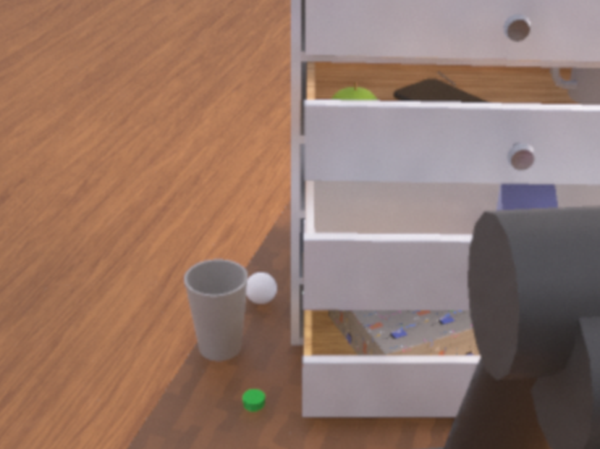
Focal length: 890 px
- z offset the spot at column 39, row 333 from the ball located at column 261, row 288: 50 inches
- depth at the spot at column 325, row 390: 40 inches
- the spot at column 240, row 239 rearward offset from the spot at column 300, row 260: 68 inches
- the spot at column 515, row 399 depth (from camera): 22 inches
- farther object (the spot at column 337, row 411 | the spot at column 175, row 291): The spot at column 175, row 291
